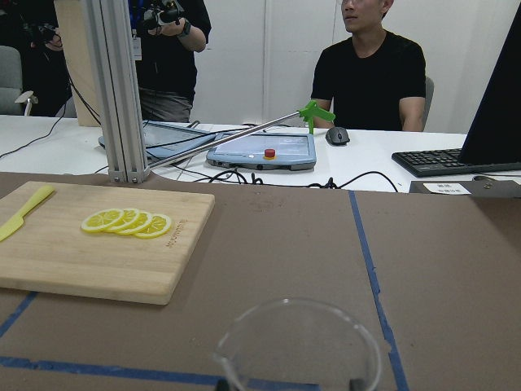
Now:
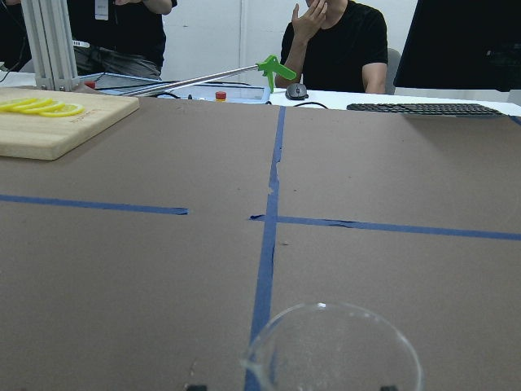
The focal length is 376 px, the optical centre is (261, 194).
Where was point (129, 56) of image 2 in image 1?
[163, 93]
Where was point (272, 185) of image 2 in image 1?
[386, 336]
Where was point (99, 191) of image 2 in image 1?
[226, 355]
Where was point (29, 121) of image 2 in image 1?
[129, 249]
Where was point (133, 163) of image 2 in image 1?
[241, 303]
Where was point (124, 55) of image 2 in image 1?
[157, 93]
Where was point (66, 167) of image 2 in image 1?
[181, 315]
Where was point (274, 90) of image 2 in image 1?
[314, 132]
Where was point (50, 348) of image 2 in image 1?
out of view
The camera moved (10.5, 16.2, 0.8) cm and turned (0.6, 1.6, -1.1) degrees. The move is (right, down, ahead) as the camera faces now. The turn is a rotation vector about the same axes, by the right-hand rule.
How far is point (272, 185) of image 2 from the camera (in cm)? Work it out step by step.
Same point in image 1: (386, 336)
Lens distortion: small
Corrected for the turn = (386, 336) rotated by (-0.6, -1.6, 1.1) degrees = (372, 342)
Shift in y = 342 - 185 = 157 px
Pixels from centre = 342 - 194 = 148 px
Depth = (focal length * move down - pixels from centre * move ahead) / shift = (376 * 16.2 - 148 * 0.8) / 157 = (6091.2 - 118.4) / 157 = 5972.8 / 157 = 38.0 cm
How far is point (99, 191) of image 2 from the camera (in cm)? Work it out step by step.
Same point in image 1: (226, 355)
Lens distortion: small
Corrected for the turn = (226, 355) rotated by (-0.6, -1.6, 1.1) degrees = (212, 359)
Shift in y = 359 - 191 = 168 px
Pixels from centre = 359 - 194 = 165 px
Depth = (focal length * move down - pixels from centre * move ahead) / shift = (376 * 16.2 - 165 * 0.8) / 168 = (6091.2 - 132) / 168 = 5959.2 / 168 = 35.5 cm
